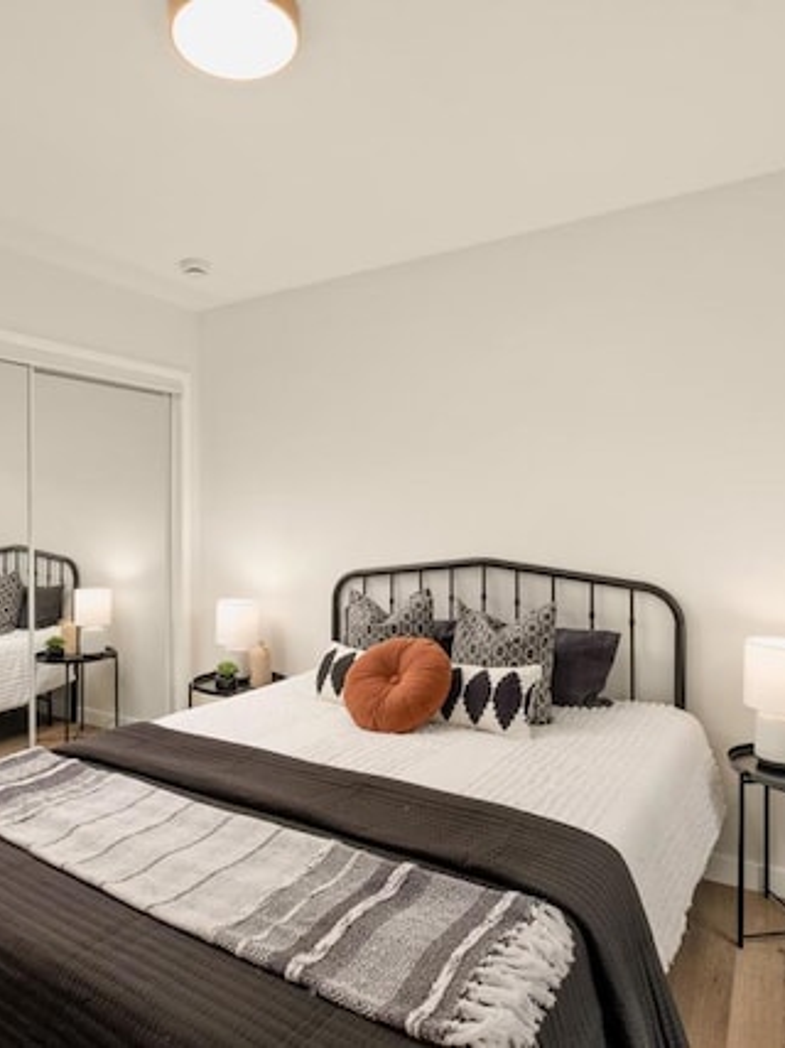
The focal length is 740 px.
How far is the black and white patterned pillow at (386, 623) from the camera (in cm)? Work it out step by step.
Opposite edges: (344, 619), (433, 618)
True span ≈ 35.8 cm
Span in the image = √((433 − 344)² + (619 − 618)²) = 89 px
Depth = focal length × true span / span in the image = 740 × 35.8 / 89 = 297.7 cm
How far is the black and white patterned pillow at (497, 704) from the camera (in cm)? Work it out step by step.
Opposite edges: (436, 717), (529, 716)
True span ≈ 31.0 cm
Span in the image = √((529 − 436)² + (717 − 716)²) = 93 px
Depth = focal length × true span / span in the image = 740 × 31.0 / 93 = 246.7 cm
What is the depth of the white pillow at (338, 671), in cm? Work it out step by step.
Opposite edges: (346, 645), (322, 698)
True span ≈ 22.4 cm
Span in the image = √((346 − 322)² + (698 − 645)²) = 58 px
Depth = focal length × true span / span in the image = 740 × 22.4 / 58 = 285.8 cm
